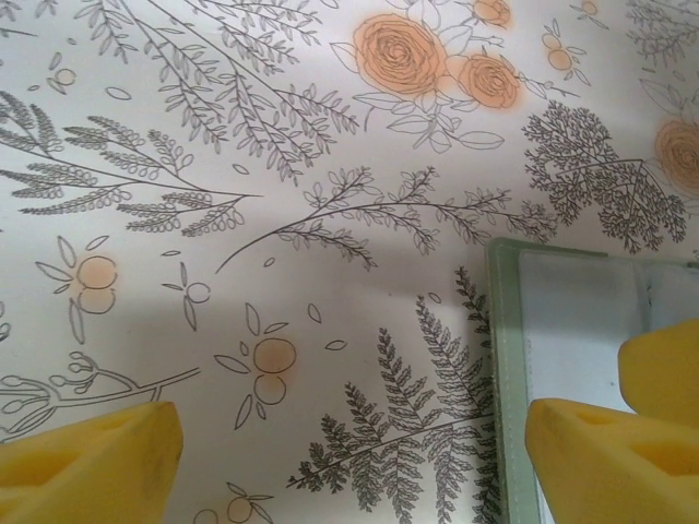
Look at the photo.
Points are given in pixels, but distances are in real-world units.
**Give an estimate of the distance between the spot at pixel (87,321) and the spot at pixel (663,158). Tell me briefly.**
Approximately 9.5 in.

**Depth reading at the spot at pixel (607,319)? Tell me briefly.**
6.3 in from the camera.

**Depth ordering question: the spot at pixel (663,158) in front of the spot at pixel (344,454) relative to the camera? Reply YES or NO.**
NO

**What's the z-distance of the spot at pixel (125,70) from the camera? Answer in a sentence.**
It's about 5.7 in away.

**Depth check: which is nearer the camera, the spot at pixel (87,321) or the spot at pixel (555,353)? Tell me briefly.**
Should be the spot at pixel (87,321).

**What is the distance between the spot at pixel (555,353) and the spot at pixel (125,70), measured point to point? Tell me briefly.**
Close to 7.1 in.

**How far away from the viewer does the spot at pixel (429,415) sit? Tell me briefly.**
5.4 in.

